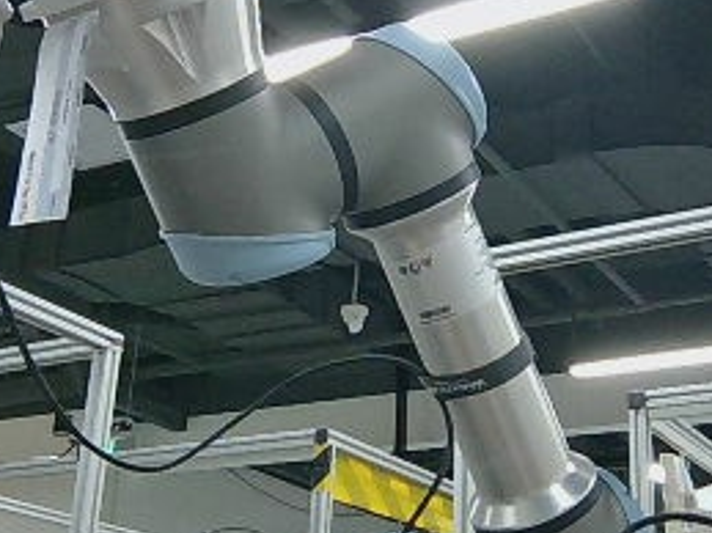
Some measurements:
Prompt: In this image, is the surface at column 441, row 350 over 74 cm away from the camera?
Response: yes

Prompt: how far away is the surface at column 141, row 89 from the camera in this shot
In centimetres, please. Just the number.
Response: 84.7

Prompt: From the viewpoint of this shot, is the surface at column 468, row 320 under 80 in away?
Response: yes

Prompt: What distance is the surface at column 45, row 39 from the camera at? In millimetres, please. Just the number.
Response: 823

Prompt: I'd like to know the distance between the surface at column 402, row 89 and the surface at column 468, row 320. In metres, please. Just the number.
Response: 0.185

